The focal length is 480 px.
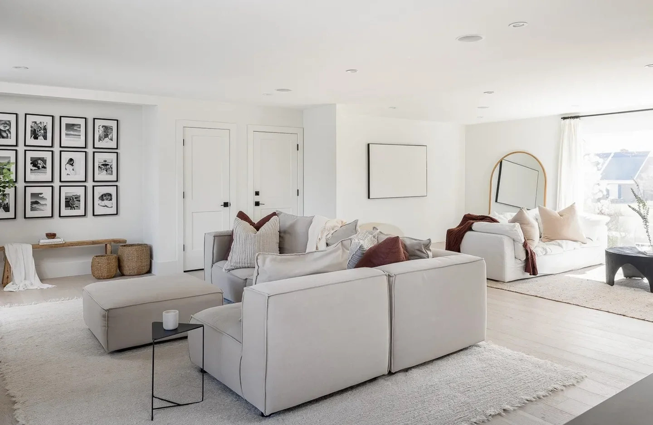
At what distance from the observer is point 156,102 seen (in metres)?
6.23

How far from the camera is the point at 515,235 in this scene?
5.85 m

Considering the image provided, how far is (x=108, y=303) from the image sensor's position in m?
3.47

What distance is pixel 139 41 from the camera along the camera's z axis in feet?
12.2

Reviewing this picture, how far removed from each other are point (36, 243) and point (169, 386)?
420 cm

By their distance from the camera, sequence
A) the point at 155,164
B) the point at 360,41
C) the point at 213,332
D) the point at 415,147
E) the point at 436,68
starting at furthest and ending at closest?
the point at 415,147 → the point at 155,164 → the point at 436,68 → the point at 360,41 → the point at 213,332

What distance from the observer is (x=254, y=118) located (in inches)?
280

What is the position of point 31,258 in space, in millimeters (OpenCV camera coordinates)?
(-3450, 539, 5680)

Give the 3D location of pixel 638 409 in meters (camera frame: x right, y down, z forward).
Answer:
(0.49, 0.31, 0.76)

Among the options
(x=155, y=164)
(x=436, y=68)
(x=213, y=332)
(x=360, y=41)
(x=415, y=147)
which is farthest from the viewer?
(x=415, y=147)

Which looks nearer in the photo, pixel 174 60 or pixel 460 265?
pixel 460 265

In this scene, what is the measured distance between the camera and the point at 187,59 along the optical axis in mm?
4250

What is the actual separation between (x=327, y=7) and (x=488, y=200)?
686 cm

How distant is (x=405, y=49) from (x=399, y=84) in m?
1.46

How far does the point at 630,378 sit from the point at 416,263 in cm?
150

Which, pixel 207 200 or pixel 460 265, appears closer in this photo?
pixel 460 265

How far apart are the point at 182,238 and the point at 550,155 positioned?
6.01 metres

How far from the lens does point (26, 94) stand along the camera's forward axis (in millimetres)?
5566

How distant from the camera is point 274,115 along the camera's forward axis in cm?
727

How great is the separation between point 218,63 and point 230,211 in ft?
9.51

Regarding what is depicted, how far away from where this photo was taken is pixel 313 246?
454cm

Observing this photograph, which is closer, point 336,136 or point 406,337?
point 406,337

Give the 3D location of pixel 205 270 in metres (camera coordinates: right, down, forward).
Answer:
(-1.27, 0.61, 5.08)
